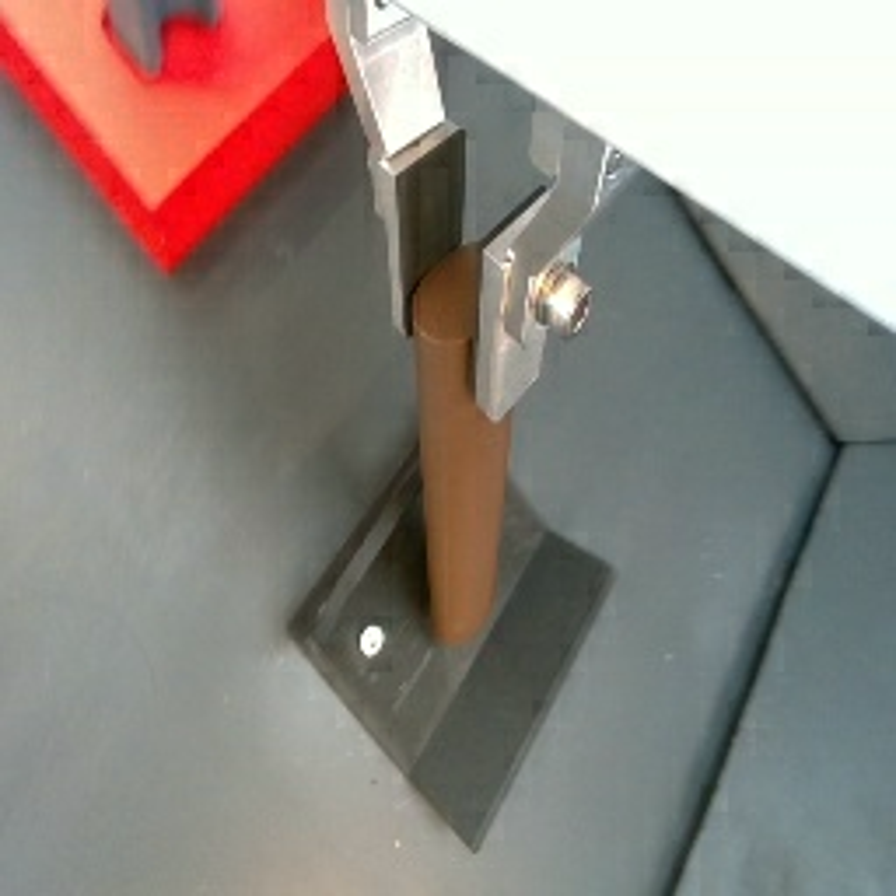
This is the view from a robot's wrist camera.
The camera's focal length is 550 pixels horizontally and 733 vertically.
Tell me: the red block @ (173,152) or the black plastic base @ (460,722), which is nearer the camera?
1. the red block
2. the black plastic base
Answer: 1
